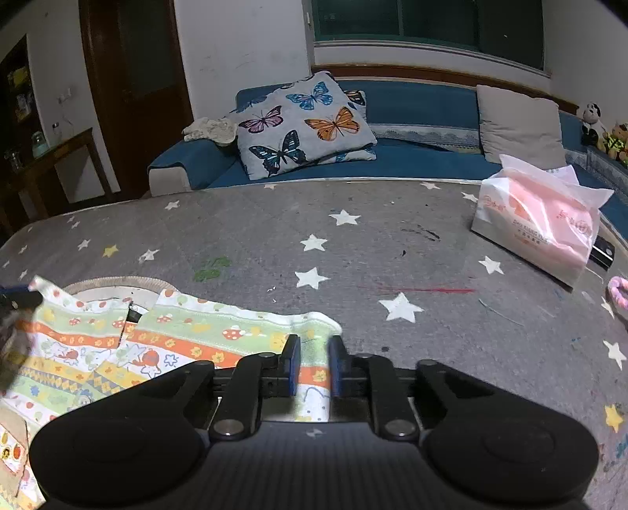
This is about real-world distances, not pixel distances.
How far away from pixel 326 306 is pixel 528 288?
0.17 m

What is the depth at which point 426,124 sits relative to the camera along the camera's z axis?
54.26 inches

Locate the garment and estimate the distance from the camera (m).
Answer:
(188,334), 0.183 m

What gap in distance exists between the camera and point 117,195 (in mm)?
2045

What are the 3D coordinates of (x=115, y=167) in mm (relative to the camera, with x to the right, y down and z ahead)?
(-1613, -849, 1857)

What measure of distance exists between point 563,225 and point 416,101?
1.48 metres

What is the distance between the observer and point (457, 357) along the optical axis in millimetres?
157

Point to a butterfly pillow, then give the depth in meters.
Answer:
(306,126), 1.183 meters

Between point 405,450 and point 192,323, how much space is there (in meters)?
0.17

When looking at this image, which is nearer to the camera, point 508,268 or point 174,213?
point 508,268

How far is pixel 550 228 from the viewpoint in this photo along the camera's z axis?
181 millimetres

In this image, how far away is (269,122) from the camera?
3.921 ft

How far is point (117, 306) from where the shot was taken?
0.709 feet

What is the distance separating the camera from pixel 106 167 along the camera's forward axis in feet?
6.10

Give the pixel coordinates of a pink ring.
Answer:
(618,294)

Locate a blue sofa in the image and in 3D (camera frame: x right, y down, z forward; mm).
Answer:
(412,161), at (455, -510, 1227)

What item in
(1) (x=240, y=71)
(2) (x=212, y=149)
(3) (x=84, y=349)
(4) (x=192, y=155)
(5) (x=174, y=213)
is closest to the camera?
(3) (x=84, y=349)

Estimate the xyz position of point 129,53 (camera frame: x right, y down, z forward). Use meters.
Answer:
(-1.417, -1.676, 1.409)

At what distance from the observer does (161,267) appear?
0.25 m

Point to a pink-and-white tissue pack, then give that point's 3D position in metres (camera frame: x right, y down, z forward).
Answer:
[538,220], at (0.187, -0.043, 0.188)

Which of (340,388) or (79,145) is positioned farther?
(79,145)

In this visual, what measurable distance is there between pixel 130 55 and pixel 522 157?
2.76 meters
